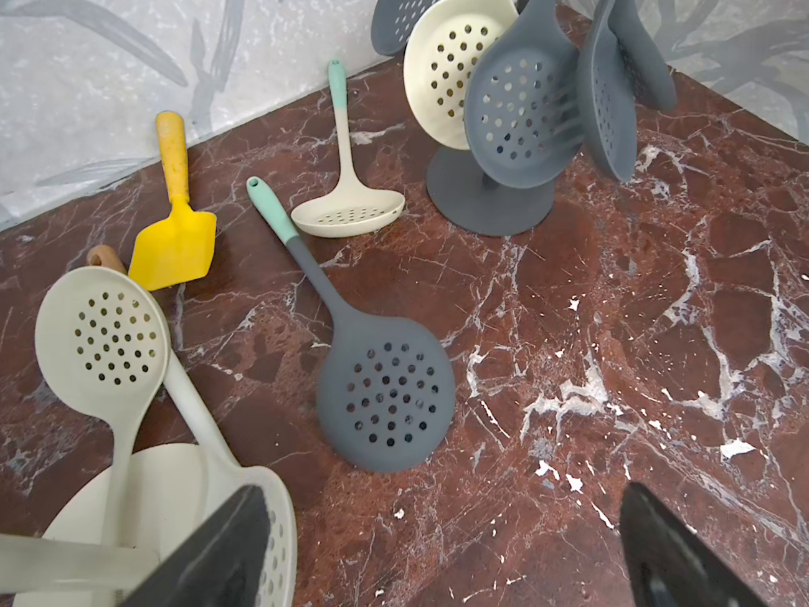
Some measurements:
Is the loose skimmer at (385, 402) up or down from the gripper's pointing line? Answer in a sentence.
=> In the end effector's frame, pointing straight at the loose skimmer at (385, 402) requires the gripper to move down.
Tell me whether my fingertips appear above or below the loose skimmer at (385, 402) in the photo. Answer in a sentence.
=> In the photo, the fingertips are below the loose skimmer at (385, 402).
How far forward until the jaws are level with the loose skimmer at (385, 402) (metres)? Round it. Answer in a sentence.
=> The forward offset of the loose skimmer at (385, 402) from the gripper's fingertips along the tool axis is 0.16 m.
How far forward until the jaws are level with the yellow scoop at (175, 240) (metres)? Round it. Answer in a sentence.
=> The forward offset of the yellow scoop at (175, 240) from the gripper's fingertips along the tool axis is 0.29 m.
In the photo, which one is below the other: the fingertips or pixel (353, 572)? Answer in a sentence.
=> In the photo, pixel (353, 572) is below the fingertips.
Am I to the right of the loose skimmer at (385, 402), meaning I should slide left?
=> Yep
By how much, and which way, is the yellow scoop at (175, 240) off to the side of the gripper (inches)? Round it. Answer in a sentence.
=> The TCP must translate sideways to align with the yellow scoop at (175, 240), by 10 in to the left.
